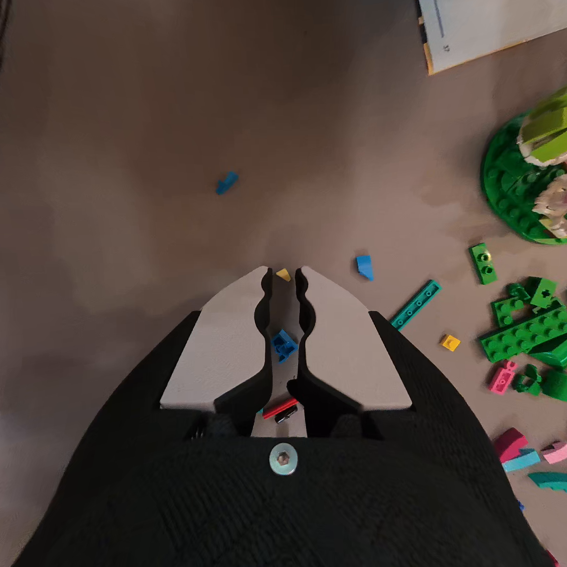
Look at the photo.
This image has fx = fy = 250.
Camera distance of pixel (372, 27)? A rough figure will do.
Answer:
about 13cm
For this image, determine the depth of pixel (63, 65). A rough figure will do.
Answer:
about 14cm
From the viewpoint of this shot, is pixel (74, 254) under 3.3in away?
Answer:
no
